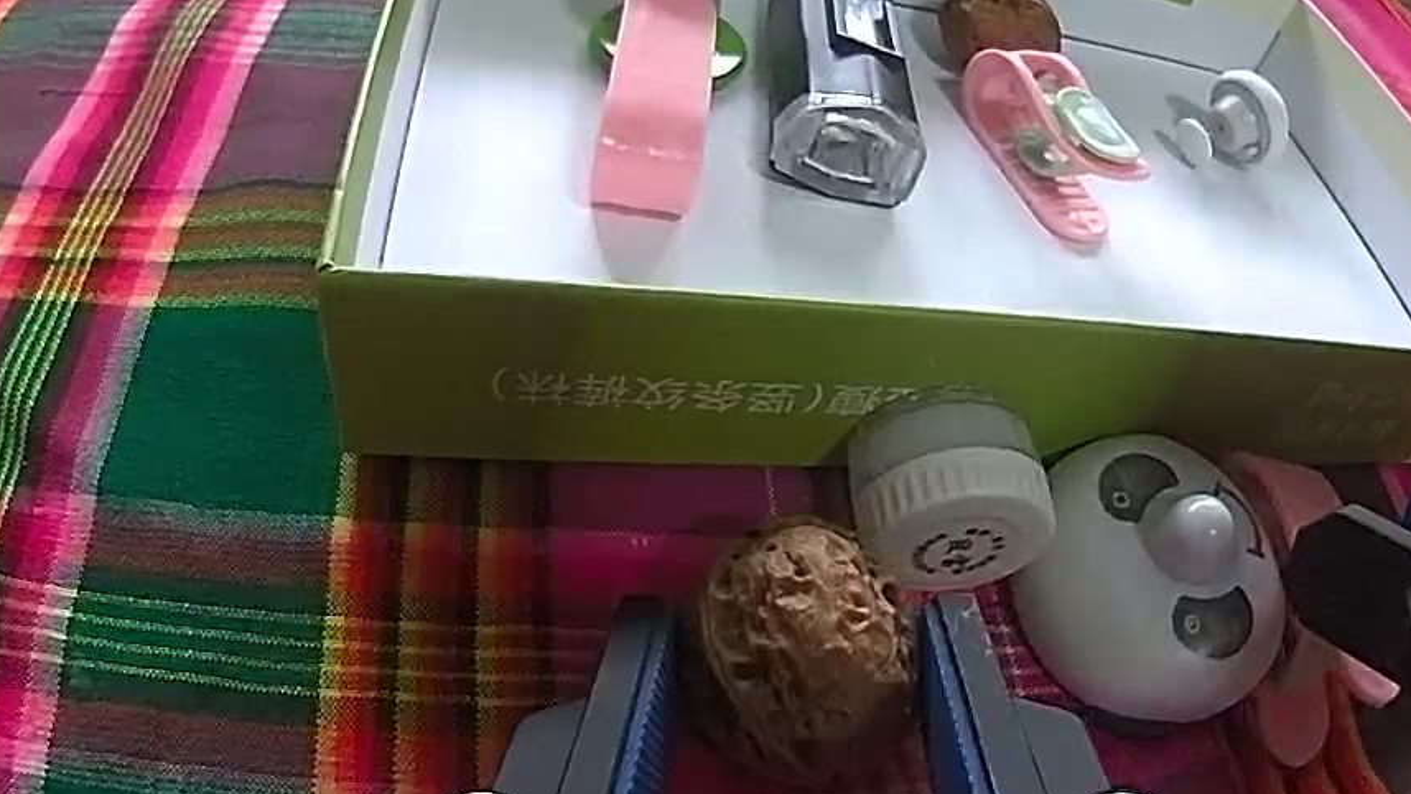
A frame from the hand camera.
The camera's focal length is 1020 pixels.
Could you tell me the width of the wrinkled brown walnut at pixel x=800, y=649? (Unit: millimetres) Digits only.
24
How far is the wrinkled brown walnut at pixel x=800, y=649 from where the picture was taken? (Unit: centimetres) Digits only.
10.6
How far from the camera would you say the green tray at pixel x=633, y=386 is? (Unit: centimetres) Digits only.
12.9
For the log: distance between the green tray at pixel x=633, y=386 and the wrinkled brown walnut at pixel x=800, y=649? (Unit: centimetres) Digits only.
4.2
